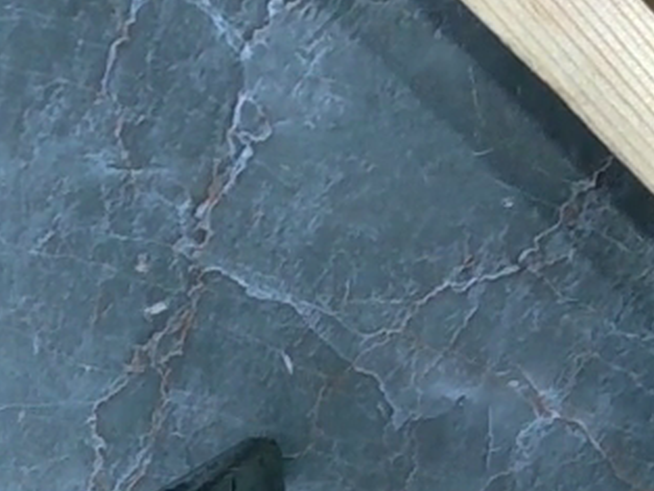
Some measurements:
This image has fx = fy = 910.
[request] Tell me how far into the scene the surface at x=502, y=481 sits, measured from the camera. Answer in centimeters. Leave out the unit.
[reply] 14.7
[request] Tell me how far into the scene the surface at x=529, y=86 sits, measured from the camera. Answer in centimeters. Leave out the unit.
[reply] 12.8
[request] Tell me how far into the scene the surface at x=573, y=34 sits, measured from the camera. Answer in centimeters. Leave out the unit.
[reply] 10.5
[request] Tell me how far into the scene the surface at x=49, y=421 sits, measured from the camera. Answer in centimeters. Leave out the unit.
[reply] 16.0
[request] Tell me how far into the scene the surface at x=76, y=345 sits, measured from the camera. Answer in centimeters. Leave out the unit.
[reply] 15.5
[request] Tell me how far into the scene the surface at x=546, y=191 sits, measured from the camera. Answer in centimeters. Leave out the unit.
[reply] 13.2
